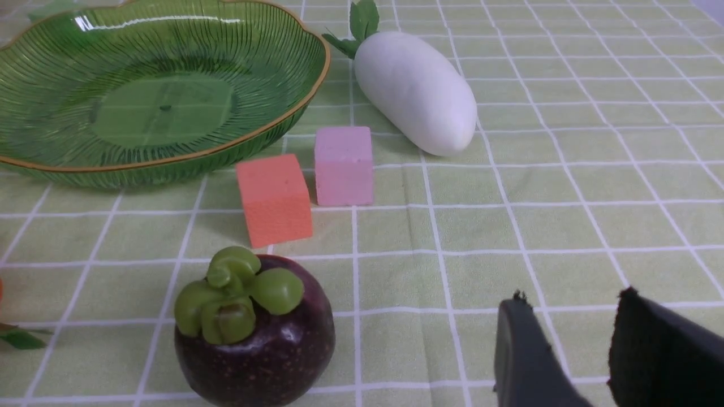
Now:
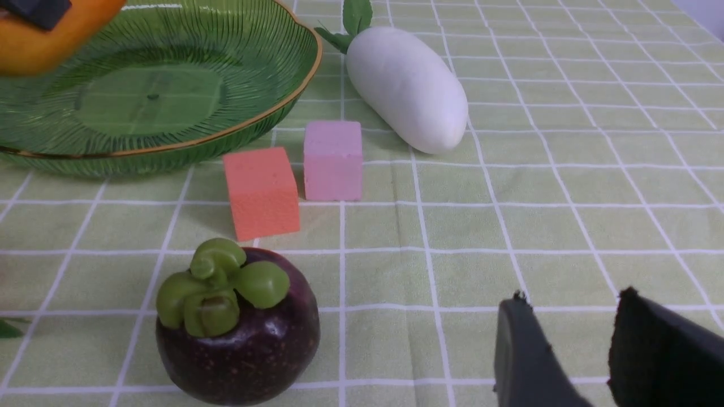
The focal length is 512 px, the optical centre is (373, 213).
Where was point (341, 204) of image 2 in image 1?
[353, 209]
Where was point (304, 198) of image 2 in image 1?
[316, 203]
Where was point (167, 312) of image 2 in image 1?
[185, 321]
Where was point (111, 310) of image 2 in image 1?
[131, 319]
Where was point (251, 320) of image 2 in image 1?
[268, 326]
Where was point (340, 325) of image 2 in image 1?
[355, 329]
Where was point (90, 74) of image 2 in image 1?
[104, 88]
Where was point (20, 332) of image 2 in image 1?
[43, 343]
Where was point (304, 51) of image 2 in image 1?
[312, 58]
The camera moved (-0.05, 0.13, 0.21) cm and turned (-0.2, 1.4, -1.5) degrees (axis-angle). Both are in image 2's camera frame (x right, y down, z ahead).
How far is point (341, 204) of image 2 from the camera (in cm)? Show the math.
In image 1: (353, 209)
Lens distortion: small
Corrected for the turn = (353, 209) rotated by (0.2, -1.4, 1.5) degrees = (341, 207)
Parallax in y = 207 - 204 = 3 px, too small to triangulate
Depth ≈ 31.0 cm
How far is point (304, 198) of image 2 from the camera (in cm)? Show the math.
In image 1: (316, 203)
Lens distortion: small
Corrected for the turn = (316, 203) rotated by (0.2, -1.4, 1.5) degrees = (304, 200)
Parallax in y = 200 - 198 = 2 px, too small to triangulate
Depth ≈ 31.3 cm
